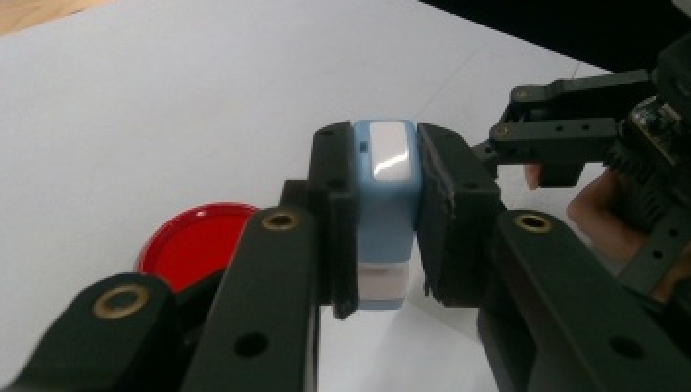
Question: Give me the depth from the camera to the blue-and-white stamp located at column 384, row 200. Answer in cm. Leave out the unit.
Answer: 10.6

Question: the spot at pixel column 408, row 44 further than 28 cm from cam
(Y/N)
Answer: Y

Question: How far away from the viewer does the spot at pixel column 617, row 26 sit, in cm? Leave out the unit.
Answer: 54.9

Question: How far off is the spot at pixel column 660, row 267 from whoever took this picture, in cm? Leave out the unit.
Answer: 14.1

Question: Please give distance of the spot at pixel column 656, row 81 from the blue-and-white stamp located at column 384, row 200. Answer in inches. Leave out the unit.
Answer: 5.0

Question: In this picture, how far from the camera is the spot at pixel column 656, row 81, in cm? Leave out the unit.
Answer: 15.7

